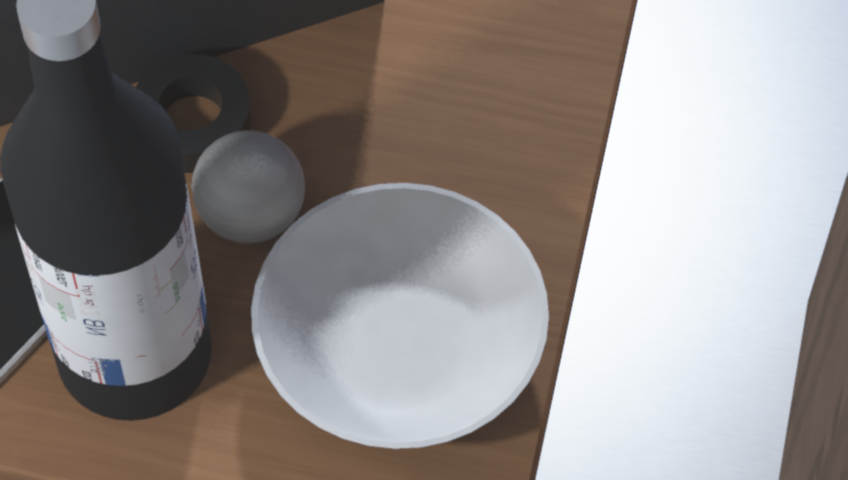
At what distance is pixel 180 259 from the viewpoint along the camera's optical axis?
1087 millimetres

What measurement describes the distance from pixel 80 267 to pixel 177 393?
147mm

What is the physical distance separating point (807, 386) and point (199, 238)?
2.517 ft

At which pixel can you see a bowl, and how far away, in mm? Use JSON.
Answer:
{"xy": [399, 315], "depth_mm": 1211}

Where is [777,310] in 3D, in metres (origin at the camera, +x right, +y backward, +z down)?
(0.298, -2.085, 0.059)

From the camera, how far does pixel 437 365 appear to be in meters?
1.20

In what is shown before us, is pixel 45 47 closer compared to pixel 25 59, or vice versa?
pixel 45 47

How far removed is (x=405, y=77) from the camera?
1.28 meters

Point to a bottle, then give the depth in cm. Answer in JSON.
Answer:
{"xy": [104, 223], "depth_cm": 102.2}

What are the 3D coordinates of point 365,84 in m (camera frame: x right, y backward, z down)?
(-0.030, -1.280, -0.080)

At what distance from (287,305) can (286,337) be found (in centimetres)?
1.7

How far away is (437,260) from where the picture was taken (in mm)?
1224

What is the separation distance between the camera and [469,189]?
1250mm

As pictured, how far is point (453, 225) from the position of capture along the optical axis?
122.1cm

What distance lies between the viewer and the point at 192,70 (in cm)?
126.1

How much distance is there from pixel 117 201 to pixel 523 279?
10.08 inches

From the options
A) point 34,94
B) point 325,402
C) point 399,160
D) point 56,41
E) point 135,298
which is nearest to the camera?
point 56,41

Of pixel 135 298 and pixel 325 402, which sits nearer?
pixel 135 298

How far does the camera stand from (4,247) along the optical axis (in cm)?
122.4
